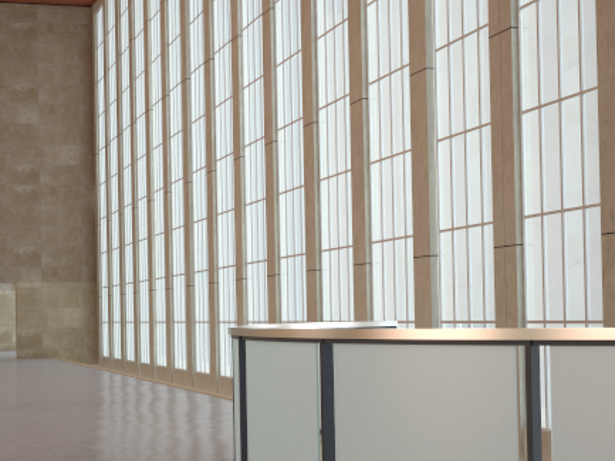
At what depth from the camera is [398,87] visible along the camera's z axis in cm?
2535

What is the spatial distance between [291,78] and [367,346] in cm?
2238

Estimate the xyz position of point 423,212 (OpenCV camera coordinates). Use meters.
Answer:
(2.18, -0.34, 23.76)

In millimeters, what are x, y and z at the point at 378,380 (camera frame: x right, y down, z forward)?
(565, 1201, 9998)

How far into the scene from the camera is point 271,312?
109 ft

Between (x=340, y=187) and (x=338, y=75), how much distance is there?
2.53 meters

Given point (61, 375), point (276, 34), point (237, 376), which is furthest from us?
point (61, 375)

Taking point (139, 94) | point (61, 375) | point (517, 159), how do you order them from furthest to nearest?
point (139, 94)
point (61, 375)
point (517, 159)

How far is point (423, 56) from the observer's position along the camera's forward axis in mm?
23790

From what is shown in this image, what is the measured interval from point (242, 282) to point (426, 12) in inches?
551

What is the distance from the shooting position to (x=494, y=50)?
21.0 m

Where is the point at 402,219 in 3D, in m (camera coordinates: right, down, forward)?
(1.88, -0.22, 25.12)

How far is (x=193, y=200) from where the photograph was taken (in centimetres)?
4228

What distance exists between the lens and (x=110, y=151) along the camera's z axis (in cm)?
5820

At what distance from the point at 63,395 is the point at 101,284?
30.3 metres

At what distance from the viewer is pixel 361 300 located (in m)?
26.9

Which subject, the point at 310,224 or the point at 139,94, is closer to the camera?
the point at 310,224

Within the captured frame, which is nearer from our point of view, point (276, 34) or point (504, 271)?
point (504, 271)

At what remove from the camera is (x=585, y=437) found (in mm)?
8465

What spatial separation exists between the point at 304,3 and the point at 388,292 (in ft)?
27.6

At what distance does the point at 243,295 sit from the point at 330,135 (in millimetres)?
8110

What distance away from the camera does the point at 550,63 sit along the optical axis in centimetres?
1960

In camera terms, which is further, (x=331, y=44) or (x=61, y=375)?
(x=61, y=375)
